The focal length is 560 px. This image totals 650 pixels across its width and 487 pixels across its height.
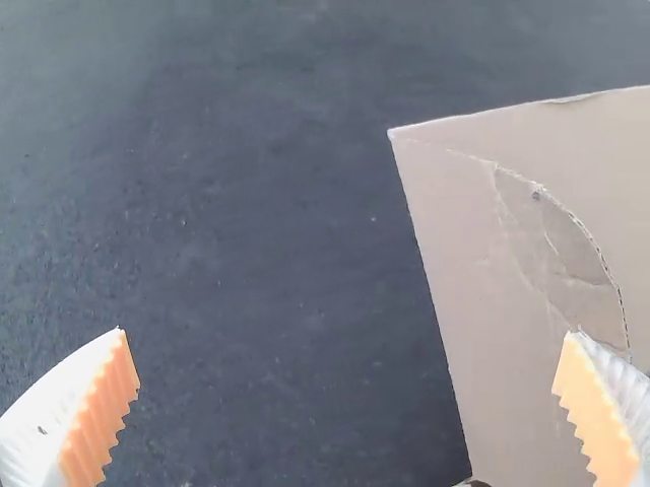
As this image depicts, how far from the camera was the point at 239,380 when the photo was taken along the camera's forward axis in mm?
285

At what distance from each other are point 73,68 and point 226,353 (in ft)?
0.98

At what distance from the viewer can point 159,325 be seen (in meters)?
0.29

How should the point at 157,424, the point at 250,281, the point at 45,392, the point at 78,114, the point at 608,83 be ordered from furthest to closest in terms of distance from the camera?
the point at 608,83
the point at 78,114
the point at 250,281
the point at 157,424
the point at 45,392

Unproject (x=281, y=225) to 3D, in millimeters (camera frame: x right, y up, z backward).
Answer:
(-42, 17, -342)

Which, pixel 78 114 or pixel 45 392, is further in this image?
pixel 78 114

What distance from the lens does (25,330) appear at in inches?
10.97

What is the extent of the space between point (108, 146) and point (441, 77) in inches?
10.67

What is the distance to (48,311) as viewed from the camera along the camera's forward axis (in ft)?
0.94

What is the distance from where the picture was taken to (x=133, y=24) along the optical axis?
44.5 cm

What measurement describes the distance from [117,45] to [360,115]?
23.2 centimetres

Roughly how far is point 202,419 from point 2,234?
0.19 m

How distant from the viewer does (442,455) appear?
0.28 m

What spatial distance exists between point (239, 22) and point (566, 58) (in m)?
0.32

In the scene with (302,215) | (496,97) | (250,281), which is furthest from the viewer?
(496,97)

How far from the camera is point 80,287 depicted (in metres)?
0.30

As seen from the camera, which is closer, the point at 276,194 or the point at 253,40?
the point at 276,194

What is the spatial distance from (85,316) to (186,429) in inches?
3.60

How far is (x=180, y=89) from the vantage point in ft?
1.31

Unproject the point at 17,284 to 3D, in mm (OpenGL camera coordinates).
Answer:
(-209, -19, -293)

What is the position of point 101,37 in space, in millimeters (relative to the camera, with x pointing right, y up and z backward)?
(-230, 200, -432)

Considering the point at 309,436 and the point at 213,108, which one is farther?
the point at 213,108

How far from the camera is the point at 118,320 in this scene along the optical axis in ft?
0.96
